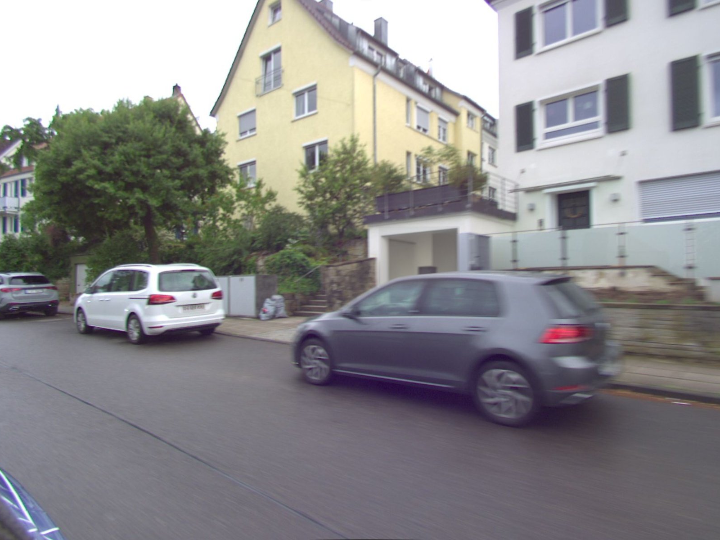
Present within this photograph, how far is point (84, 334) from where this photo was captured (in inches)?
443

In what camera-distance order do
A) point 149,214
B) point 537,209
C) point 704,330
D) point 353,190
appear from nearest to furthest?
point 704,330 < point 537,209 < point 353,190 < point 149,214

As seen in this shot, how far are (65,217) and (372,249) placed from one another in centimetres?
1391

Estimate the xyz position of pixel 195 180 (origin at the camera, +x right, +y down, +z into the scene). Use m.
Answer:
(-6.89, -3.63, 18.91)

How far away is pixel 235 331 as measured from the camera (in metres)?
10.7

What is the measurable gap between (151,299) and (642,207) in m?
12.2

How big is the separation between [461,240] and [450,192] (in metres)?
2.61

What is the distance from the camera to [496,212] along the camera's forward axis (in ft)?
42.3

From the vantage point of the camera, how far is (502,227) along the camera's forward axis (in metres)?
13.5

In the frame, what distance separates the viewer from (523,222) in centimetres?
1377

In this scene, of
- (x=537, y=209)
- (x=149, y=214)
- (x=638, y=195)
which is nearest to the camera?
(x=638, y=195)

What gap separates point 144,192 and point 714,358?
1770cm

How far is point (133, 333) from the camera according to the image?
9.62 meters

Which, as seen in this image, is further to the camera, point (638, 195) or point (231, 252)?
point (231, 252)

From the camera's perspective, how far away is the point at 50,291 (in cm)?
1666

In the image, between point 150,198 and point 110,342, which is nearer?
point 110,342

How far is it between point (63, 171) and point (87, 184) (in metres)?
0.90

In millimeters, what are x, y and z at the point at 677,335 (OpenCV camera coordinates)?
(4628, 923, 6442)

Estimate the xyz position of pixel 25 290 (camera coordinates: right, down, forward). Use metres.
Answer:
(-11.78, 0.72, 16.10)

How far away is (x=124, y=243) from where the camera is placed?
24773mm

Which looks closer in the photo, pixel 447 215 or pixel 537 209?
pixel 447 215

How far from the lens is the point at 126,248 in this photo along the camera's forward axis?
21.2 metres

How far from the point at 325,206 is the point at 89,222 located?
11048 millimetres
